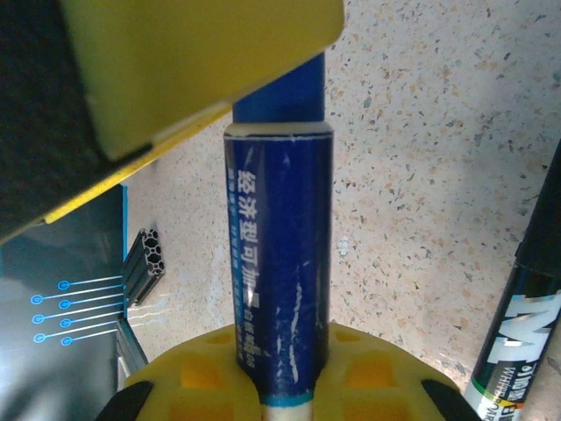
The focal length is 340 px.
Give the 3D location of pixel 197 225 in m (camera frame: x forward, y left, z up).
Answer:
(0.324, 0.079, -0.011)

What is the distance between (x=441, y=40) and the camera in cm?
12.9

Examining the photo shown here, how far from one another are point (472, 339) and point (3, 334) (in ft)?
2.278

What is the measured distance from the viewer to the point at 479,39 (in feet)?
0.389

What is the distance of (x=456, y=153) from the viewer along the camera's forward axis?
127mm

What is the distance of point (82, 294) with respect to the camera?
0.613m

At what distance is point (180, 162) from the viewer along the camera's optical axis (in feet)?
1.161

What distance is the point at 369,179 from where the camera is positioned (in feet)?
0.526

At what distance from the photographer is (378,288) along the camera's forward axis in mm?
160

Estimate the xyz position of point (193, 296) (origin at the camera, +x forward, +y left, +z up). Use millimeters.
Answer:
(344, 89, -83)

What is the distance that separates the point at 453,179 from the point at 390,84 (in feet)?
0.166

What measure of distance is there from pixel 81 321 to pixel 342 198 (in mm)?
632

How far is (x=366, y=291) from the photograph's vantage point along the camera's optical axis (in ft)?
0.543

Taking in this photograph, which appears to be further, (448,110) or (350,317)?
(350,317)

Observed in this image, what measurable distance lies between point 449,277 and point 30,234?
62.6 cm

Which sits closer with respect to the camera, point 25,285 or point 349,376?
point 349,376

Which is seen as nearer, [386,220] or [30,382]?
[386,220]

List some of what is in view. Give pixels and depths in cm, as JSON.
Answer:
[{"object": "blue pen", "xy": [279, 263], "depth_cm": 6.0}]
